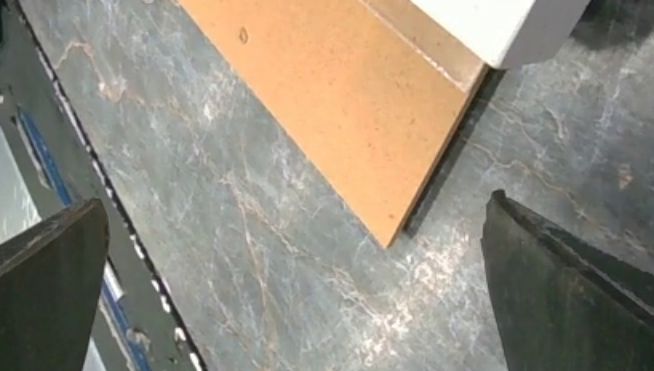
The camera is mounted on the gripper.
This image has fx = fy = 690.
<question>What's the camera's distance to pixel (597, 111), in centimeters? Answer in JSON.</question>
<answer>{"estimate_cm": 14.6}</answer>
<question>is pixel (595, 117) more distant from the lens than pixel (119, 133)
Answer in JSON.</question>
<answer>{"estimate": false}</answer>
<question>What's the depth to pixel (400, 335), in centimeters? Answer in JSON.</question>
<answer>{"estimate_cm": 21.2}</answer>
